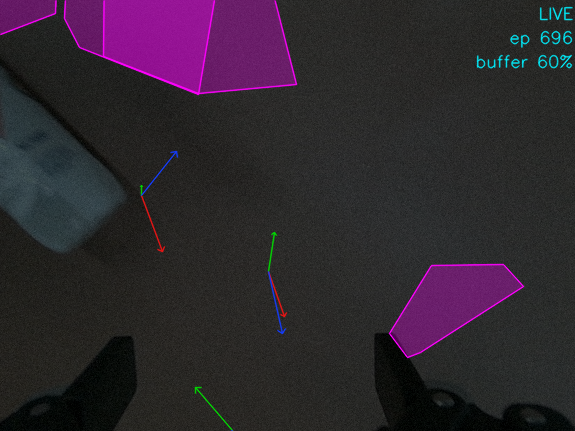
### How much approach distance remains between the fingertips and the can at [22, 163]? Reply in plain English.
Measured along the approach axis, the fingertips are short of the can at [22, 163] by 14.4 cm.

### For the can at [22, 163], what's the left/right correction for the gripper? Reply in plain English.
I need to move sideways to line up with the can at [22, 163], and the move is 18.0 cm left.

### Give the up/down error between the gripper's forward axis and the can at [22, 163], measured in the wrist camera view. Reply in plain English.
In the eye-in-hand camera, the up/down gap between the gripper's aim and the can at [22, 163] is 6.5 cm up.

